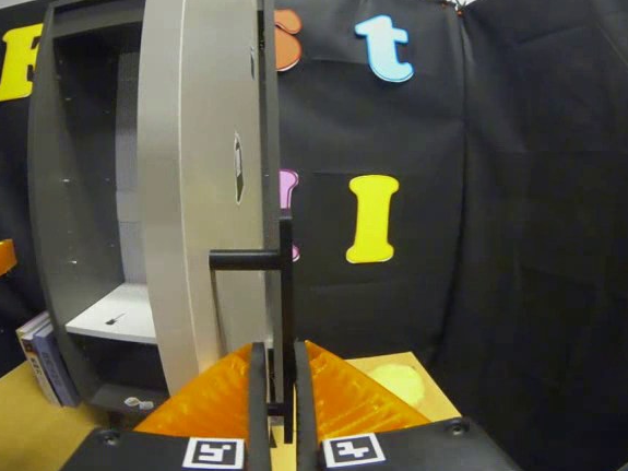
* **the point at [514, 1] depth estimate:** 597 millimeters
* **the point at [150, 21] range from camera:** 83 millimeters
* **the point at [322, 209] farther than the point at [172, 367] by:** 829 millimeters
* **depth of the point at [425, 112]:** 912 millimeters
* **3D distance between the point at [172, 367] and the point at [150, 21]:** 133 millimeters
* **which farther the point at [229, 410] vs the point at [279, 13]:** the point at [279, 13]
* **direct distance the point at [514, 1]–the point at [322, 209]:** 838 millimeters
